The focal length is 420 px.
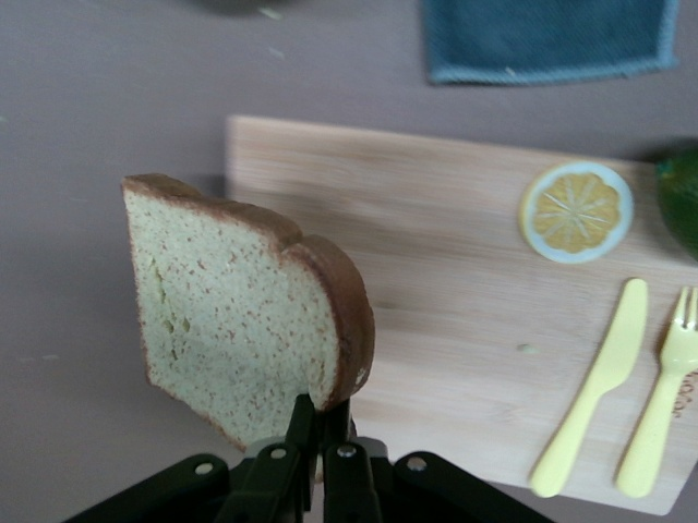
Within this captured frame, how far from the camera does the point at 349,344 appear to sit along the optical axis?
0.441 ft

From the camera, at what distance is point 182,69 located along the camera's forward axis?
25.4 centimetres

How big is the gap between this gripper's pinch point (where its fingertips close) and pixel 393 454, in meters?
0.185

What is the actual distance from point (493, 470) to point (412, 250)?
181mm

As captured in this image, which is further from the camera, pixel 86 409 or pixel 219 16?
pixel 86 409

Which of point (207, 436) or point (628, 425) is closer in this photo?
point (628, 425)

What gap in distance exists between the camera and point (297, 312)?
0.143 m

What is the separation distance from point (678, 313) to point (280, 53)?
27.7cm

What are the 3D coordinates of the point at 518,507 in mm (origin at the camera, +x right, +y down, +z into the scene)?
(37, 54, 93)

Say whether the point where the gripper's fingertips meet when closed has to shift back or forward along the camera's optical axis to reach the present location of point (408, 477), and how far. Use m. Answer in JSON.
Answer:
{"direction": "back", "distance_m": 0.059}

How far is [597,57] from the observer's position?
21.7 cm

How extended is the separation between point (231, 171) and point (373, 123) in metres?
0.093

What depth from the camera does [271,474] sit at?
10.6 centimetres

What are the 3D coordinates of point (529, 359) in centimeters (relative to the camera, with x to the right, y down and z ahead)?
(11.7, 6.3, 27.5)

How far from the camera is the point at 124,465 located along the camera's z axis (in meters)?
0.384

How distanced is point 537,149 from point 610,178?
41 millimetres

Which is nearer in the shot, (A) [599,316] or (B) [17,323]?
(A) [599,316]

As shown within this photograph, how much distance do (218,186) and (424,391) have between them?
199 millimetres

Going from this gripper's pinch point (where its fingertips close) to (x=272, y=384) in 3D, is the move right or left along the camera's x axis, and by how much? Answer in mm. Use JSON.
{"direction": "left", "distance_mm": 20}

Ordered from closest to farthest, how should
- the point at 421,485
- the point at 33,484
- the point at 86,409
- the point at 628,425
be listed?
the point at 421,485 → the point at 628,425 → the point at 86,409 → the point at 33,484

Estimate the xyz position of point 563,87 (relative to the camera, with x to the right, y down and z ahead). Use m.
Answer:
(0.115, -0.095, 0.226)

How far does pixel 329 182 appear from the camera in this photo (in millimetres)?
256

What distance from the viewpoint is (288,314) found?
0.146m

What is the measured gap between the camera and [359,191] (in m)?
0.255

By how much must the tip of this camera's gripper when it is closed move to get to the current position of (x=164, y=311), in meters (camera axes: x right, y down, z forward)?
(-0.077, -0.037, 0.034)

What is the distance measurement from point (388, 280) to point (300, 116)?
115 millimetres

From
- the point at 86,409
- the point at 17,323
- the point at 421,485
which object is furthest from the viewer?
the point at 86,409
